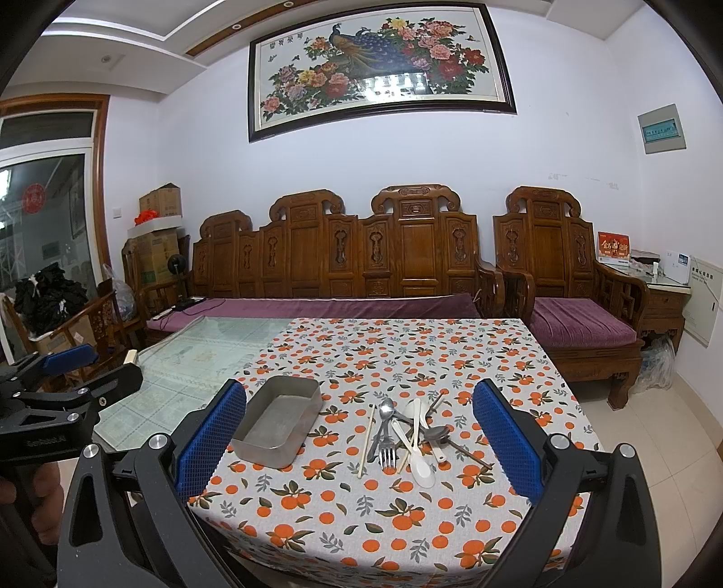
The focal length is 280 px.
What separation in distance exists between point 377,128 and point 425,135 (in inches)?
11.74

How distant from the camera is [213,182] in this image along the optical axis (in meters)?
1.848

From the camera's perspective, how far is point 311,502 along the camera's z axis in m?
0.330

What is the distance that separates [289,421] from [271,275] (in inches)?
57.08

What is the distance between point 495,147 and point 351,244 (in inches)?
42.94

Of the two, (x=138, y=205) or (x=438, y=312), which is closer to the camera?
(x=438, y=312)

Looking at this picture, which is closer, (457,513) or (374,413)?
(457,513)

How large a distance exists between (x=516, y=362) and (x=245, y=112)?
2269mm

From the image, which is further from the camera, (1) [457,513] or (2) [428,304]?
(2) [428,304]

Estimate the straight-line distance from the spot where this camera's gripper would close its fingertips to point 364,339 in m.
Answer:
0.726

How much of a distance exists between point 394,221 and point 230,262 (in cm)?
122.2

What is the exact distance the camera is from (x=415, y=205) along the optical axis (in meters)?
1.536

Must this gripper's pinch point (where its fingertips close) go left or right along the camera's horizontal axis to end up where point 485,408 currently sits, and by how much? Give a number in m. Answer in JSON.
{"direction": "right", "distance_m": 0.051}

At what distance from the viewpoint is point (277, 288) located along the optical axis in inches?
71.24

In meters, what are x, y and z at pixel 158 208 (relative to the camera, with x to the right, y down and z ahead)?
(-1.671, -0.803, 1.772)

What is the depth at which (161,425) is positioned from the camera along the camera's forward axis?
0.479 m

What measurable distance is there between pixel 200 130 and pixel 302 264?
156.7 centimetres

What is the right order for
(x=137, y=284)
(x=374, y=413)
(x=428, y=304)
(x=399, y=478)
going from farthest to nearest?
(x=137, y=284), (x=428, y=304), (x=374, y=413), (x=399, y=478)

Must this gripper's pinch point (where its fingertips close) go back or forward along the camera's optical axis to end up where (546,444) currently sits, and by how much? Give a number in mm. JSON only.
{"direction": "back", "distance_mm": 65}

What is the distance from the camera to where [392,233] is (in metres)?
1.594

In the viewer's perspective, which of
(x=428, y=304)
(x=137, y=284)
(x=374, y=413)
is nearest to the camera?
(x=374, y=413)

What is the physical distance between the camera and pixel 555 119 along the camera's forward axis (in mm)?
1135

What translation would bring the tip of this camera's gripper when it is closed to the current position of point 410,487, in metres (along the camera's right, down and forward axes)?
(0.076, 0.236, 0.219)

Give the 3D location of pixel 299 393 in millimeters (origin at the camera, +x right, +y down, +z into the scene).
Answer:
(-134, 195, 587)

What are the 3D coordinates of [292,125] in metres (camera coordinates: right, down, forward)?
(-0.459, -1.222, 1.570)

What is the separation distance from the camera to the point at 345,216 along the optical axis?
1.657 meters

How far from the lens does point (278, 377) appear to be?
0.583 meters
